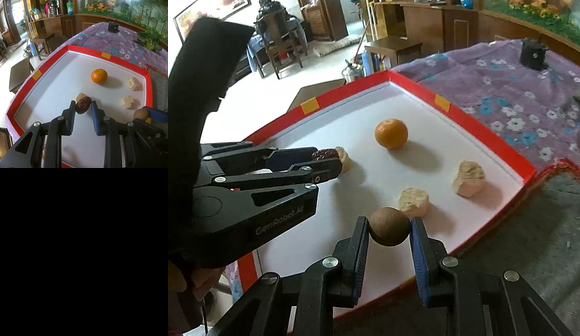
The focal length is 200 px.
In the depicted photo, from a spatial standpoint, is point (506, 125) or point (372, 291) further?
point (506, 125)

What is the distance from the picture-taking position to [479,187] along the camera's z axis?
156mm

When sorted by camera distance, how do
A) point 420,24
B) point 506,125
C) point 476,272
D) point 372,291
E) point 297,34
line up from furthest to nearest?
1. point 297,34
2. point 420,24
3. point 506,125
4. point 372,291
5. point 476,272

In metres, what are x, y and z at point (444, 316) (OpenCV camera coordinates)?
(0.048, 0.105, 0.110)

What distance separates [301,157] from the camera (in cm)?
17.7

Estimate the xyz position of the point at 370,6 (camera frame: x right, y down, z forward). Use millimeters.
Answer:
(-64, -1568, 1528)

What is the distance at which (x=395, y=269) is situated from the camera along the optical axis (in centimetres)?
13.9

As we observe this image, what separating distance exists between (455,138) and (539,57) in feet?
1.127

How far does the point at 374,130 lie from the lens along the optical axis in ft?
0.792

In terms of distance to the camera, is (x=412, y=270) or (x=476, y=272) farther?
(x=412, y=270)

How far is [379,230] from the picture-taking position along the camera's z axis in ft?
0.359

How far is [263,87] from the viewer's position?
8.048ft

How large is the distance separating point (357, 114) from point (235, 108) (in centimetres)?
287.6

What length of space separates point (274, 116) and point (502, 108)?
1998 millimetres

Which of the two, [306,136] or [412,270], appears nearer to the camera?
[412,270]

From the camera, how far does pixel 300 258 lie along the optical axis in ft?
0.514

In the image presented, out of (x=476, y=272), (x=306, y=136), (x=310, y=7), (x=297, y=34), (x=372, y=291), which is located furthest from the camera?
(x=310, y=7)

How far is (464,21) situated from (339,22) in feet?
8.965

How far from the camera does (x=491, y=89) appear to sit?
27.1 centimetres

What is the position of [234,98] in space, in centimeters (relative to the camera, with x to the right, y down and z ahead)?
(-227.2, -111.5, 257.6)

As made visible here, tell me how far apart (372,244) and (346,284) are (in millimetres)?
86

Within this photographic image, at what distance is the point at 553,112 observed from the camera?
8.54 inches

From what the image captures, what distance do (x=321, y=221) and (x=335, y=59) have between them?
2.810 m
